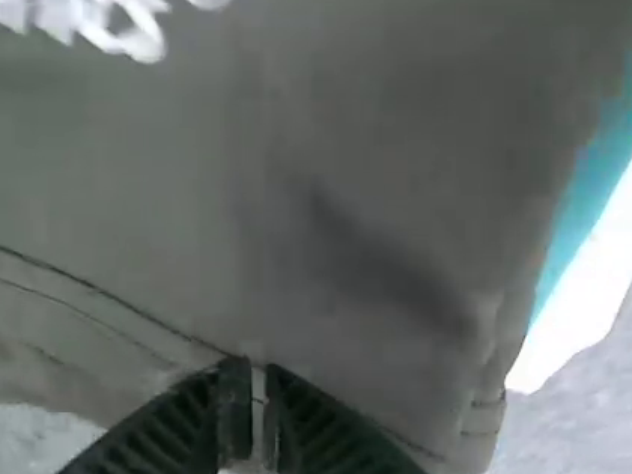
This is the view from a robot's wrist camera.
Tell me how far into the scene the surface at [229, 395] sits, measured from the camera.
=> 4.8 in
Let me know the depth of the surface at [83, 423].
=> 8.3 in
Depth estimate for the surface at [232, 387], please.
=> 4.8 in
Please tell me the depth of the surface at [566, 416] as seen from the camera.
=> 8.5 in
